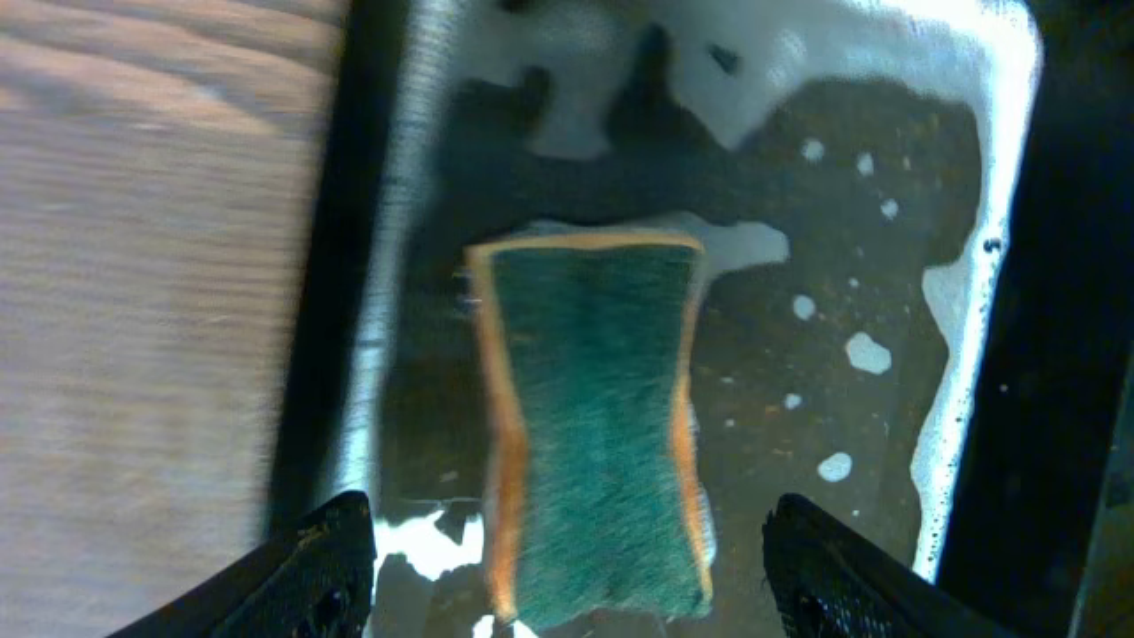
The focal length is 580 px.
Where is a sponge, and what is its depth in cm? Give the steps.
Location: (599, 539)
Edge pixels: (495, 434), (689, 422)
Apparent size = √((689 − 495)² + (434 − 422)²) = 194 px
True size ≈ 4.5 cm
Distance from the camera = focal length × true size / apparent size = 580 × 4.5 / 194 = 13.5 cm
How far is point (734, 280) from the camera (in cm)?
15.9
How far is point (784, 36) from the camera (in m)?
0.16
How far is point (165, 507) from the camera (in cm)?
15.2
